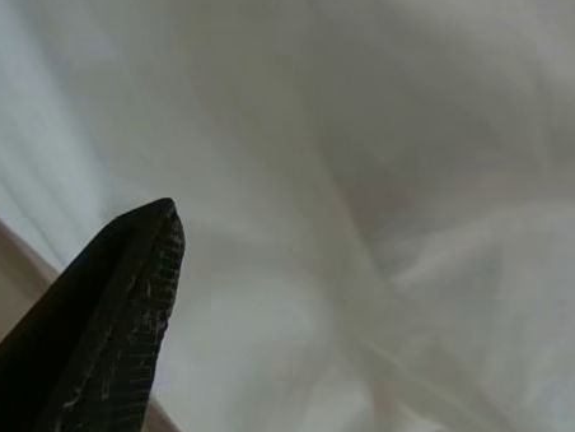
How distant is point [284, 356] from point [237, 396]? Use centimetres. I'd say 5.6cm.
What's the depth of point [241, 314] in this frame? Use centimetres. About 32.6cm.
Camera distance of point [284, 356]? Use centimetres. Close to 33.5cm.
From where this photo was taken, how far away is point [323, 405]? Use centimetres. 35.2cm, roughly.
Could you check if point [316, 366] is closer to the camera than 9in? no
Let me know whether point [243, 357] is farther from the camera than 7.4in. yes
